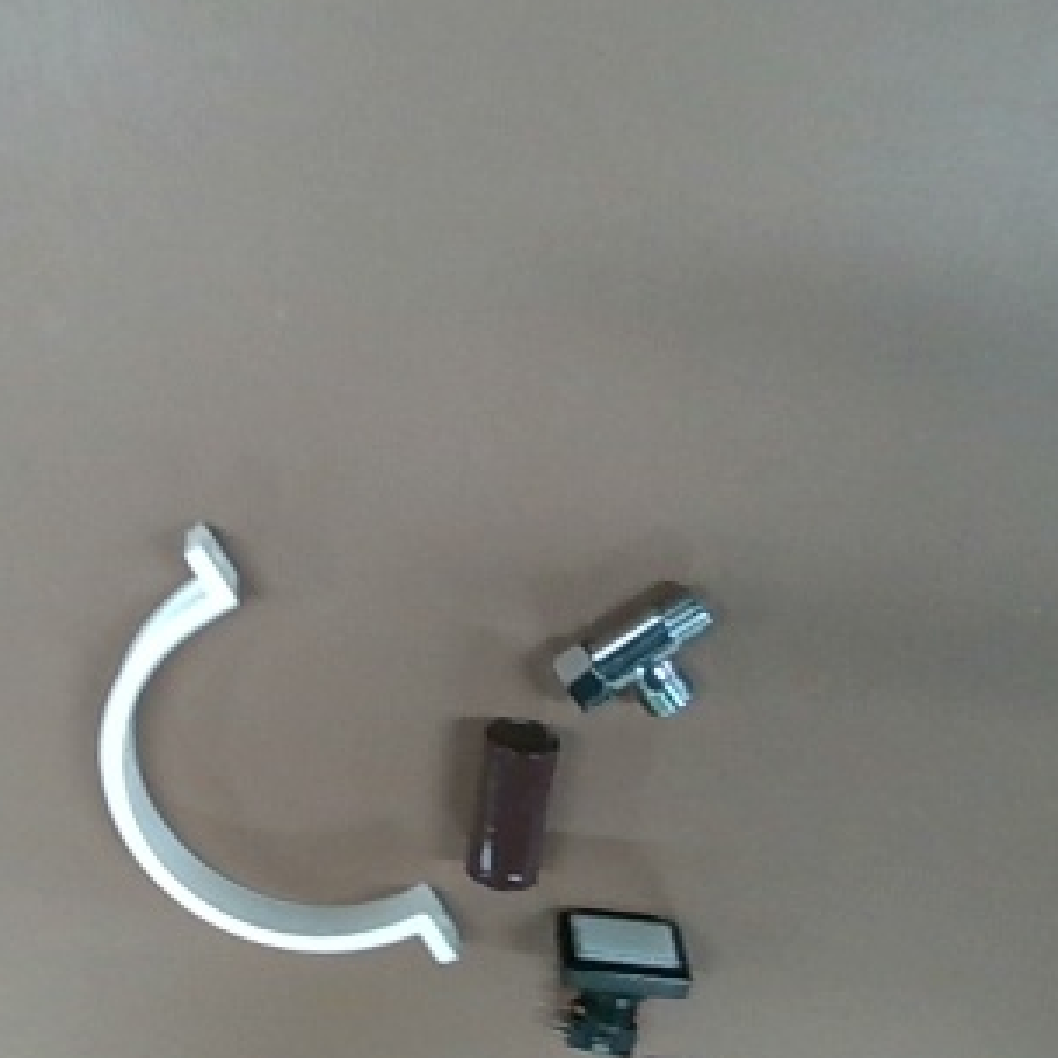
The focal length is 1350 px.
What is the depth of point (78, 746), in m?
0.540
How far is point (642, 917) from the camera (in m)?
0.554
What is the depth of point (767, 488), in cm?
48.9
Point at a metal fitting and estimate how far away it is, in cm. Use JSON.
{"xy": [631, 652], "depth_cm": 49.4}
